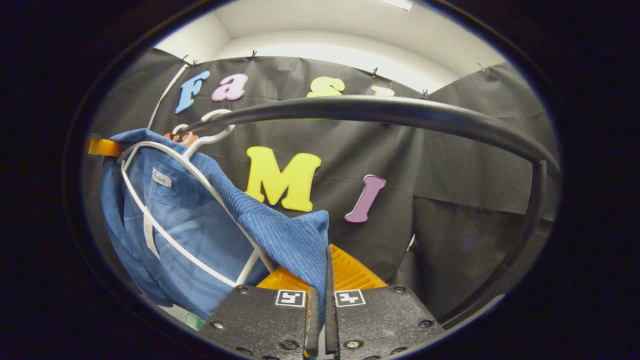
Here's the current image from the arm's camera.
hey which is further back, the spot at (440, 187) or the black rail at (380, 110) The spot at (440, 187).
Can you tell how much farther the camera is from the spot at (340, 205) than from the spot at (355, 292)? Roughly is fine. Roughly 67 centimeters.
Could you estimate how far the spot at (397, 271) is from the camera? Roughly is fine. Roughly 72 centimeters.
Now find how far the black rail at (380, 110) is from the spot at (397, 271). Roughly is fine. Roughly 99 centimeters.
